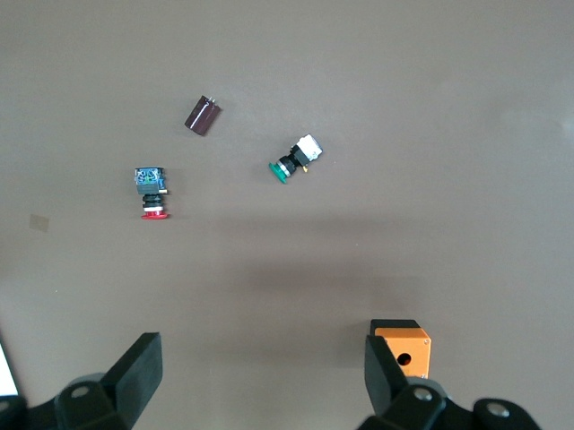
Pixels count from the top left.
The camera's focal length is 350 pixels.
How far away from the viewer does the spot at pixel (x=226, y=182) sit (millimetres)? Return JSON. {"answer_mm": 542}
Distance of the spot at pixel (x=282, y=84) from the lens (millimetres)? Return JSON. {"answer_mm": 517}
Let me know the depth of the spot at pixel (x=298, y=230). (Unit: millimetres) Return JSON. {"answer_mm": 554}
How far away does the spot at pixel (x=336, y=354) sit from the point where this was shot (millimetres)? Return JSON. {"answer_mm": 589}
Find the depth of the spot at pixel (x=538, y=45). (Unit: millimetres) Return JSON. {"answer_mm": 508}
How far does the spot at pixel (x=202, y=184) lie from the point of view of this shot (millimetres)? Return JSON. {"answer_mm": 543}
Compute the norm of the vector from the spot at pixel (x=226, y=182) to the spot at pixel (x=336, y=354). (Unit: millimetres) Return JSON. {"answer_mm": 342}
